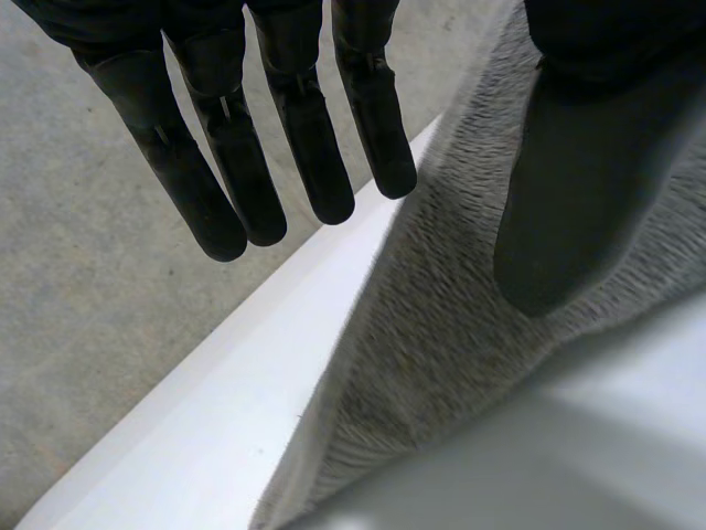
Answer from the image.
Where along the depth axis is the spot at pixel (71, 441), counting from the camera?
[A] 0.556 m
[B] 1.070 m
[A] 0.556 m
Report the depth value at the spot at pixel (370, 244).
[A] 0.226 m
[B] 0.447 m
[B] 0.447 m
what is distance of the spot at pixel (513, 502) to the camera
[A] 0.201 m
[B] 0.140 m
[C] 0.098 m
[B] 0.140 m
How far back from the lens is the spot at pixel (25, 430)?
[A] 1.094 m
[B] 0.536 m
[B] 0.536 m
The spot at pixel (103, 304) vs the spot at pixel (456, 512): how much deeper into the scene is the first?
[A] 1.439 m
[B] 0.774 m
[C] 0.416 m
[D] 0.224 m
[C] 0.416 m
